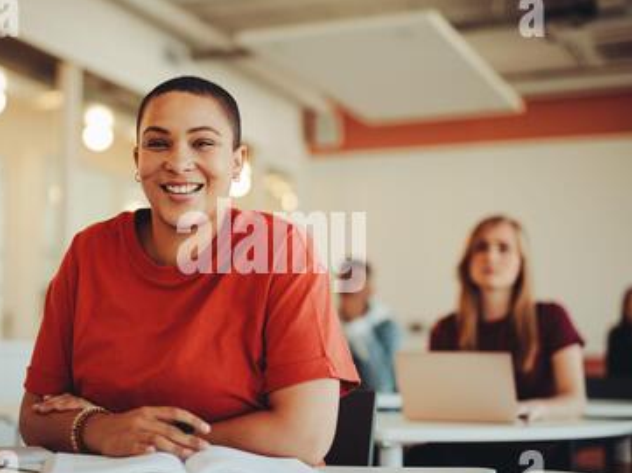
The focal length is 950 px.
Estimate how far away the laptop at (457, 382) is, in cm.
259.0
